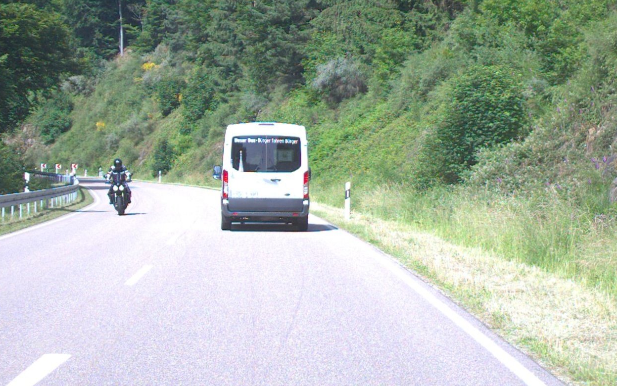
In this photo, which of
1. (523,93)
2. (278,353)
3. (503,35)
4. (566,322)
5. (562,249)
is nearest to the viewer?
(278,353)

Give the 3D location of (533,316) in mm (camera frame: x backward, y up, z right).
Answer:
(-16236, -1173, 2157)

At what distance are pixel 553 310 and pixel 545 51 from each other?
46.9 m

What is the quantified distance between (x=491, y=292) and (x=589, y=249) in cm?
461

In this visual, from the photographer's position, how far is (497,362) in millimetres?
13179

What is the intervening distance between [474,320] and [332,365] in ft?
13.2

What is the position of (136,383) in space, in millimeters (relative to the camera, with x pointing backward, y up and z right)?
(-11810, -1316, -1199)

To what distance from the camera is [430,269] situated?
81.4ft

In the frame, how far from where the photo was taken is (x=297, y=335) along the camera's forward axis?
15.1m

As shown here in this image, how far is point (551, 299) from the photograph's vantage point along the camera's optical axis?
19.0 m

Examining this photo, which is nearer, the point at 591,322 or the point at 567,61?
the point at 591,322

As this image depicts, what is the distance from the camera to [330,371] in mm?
12532

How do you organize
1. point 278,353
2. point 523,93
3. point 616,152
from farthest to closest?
1. point 523,93
2. point 616,152
3. point 278,353

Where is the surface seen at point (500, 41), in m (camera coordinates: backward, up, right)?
(-64.92, 5.77, 7.38)

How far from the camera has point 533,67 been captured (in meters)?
59.9

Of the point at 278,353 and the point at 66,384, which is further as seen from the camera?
the point at 278,353

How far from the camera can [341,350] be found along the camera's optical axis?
13919 mm

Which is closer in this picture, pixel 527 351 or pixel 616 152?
pixel 527 351

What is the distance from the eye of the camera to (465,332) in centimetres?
1544

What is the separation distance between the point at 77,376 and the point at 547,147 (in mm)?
36078

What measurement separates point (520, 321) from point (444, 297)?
3302 mm

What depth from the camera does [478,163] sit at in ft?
169

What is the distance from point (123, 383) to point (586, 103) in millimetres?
36195
